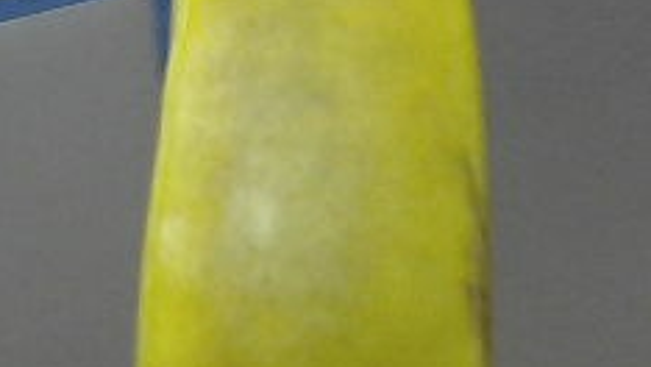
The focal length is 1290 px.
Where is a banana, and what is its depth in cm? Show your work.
Pixel: (315, 287)
Edges: (148, 223), (485, 223)
Apparent size = 485 - 148 = 337 px
True size ≈ 3.5 cm
Distance = focal length × true size / apparent size = 1290 × 3.5 / 337 = 13.4 cm
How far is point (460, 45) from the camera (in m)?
0.141
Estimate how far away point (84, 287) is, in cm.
45.0
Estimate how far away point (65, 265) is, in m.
0.456
